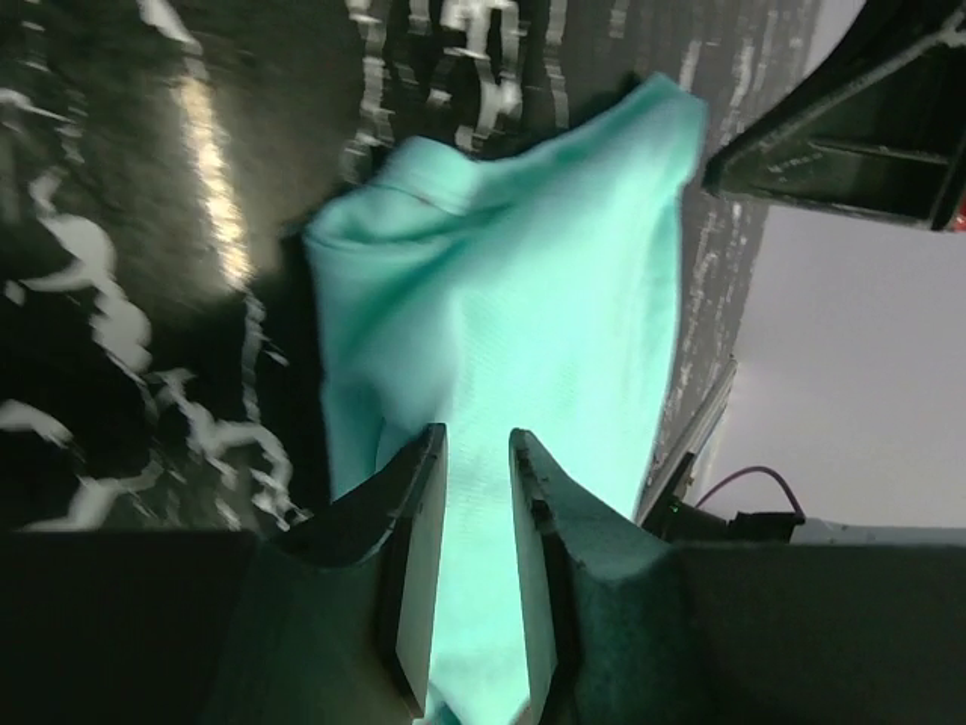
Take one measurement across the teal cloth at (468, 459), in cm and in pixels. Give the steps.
Physical size ≈ 16.9 cm
Opposite edges: (437, 692), (508, 160)
Apparent size = √((508 - 437)² + (692 - 160)²) = 537 px
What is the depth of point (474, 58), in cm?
15.9
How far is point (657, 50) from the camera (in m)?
0.263
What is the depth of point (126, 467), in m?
0.111
